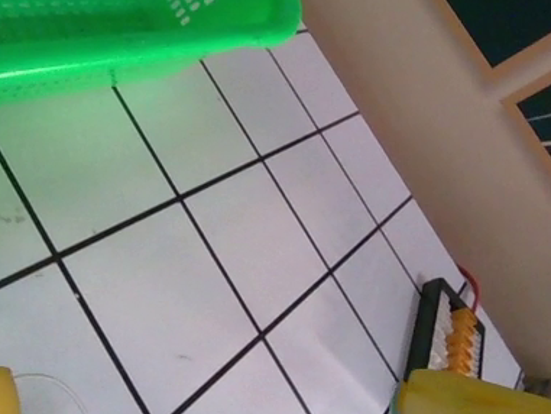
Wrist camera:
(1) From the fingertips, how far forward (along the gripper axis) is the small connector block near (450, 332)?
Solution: I'd say 30 cm.
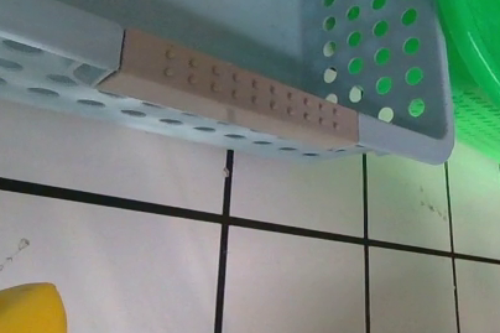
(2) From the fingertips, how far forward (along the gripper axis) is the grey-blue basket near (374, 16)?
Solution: I'd say 17 cm.
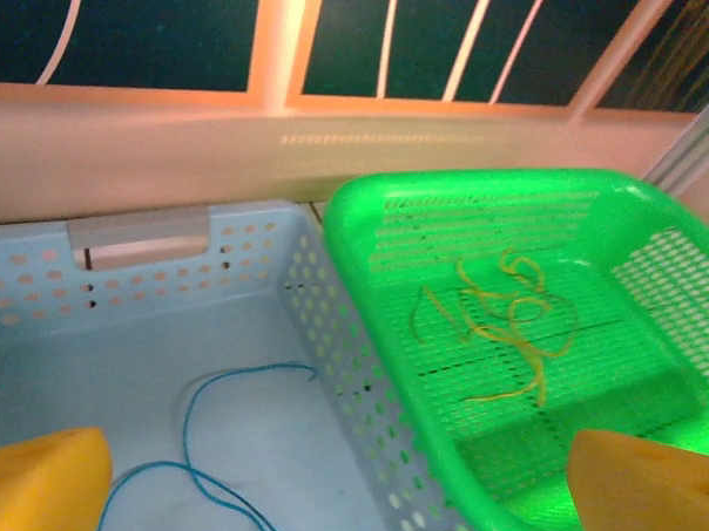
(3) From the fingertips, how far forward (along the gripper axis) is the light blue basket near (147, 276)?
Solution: I'd say 20 cm.
